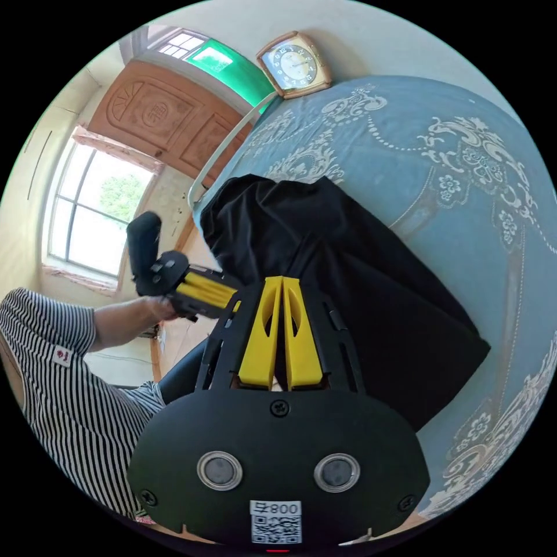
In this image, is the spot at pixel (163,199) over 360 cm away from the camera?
no
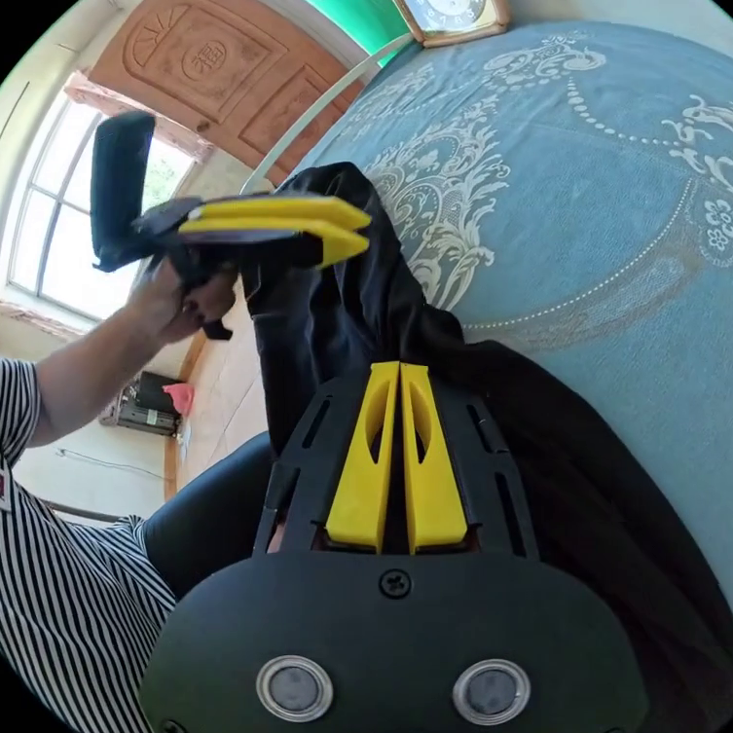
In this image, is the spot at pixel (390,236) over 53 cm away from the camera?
no
